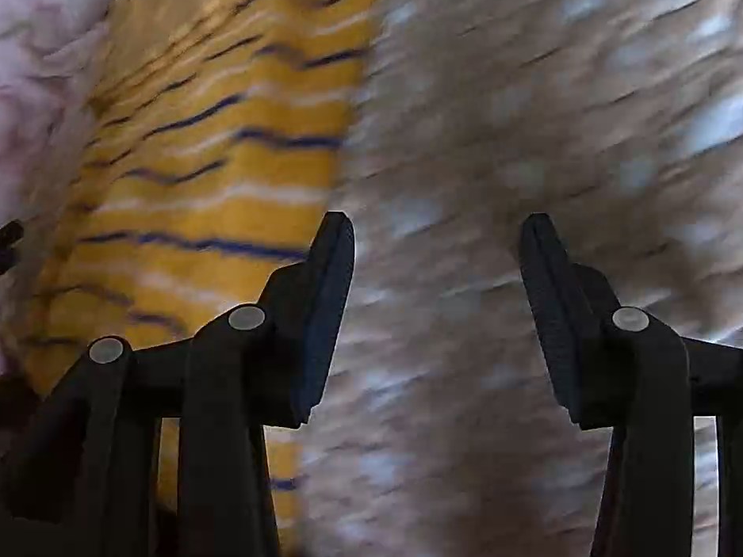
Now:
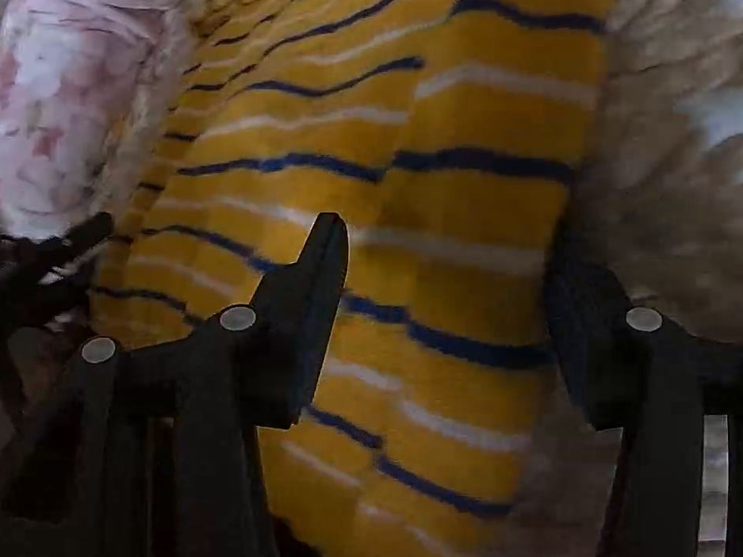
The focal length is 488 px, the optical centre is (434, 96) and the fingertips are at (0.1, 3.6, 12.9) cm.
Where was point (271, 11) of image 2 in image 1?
[147, 98]
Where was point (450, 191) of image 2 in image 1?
[239, 269]
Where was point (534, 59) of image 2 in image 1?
[283, 173]
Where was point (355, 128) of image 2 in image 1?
[189, 216]
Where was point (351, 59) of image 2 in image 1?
[195, 154]
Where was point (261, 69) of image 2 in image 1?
[137, 154]
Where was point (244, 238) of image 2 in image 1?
[124, 298]
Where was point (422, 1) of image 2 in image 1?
[236, 113]
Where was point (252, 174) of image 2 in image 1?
[128, 245]
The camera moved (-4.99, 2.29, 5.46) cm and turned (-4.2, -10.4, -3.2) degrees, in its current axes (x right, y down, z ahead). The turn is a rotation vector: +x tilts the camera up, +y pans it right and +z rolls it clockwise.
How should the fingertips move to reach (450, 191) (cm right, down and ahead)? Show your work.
Match in image 1: (239, 269)
Lens distortion: too large to triangulate
Estimated depth ≈ 12.0 cm
Right of the camera = (x - centre x) * depth / focal length = (450 - 434) * 12.0 / 488 = 0.4 cm
Down from the camera = (y - centre y) * depth / focal length = (191 - 96) * 12.0 / 488 = 2.3 cm
Offset = (right, down, depth) - fingertips = (0.4, 2.3, 12.0) - (0.1, 3.6, 12.9) = (0.3, -1.3, -0.9) cm
If I closed now, would that point be between the fingertips? maybe
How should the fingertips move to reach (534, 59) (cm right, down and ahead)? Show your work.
Match in image 1: (283, 173)
Lens distortion: small
With the camera's turn undone = (283, 173) rotated by (4.2, 10.4, 3.2) degrees = (374, 129)
Shift in x = 374 - 534 = -160 px
Pixels from centre = 374 - 434 = -60 px
Depth = (focal length * move right - pixels from centre * move ahead) / shift = (488 * (-4.99) - (-60) * 5.46) / (-160) = (-2435.12 - (-327.6)) / (-160) = -2107.52 / (-160) = 13.2 cm
Right of the camera = (x - centre x) * depth / focal length = (534 - 434) * 13.2 / 488 = 2.7 cm
Down from the camera = (y - centre y) * depth / focal length = (59 - 96) * 13.2 / 488 = -1.0 cm
Offset = (right, down, depth) - fingertips = (2.7, -1.0, 13.2) - (0.1, 3.6, 12.9) = (2.6, -4.6, 0.3) cm
If I closed now, would that point be between the fingertips? no
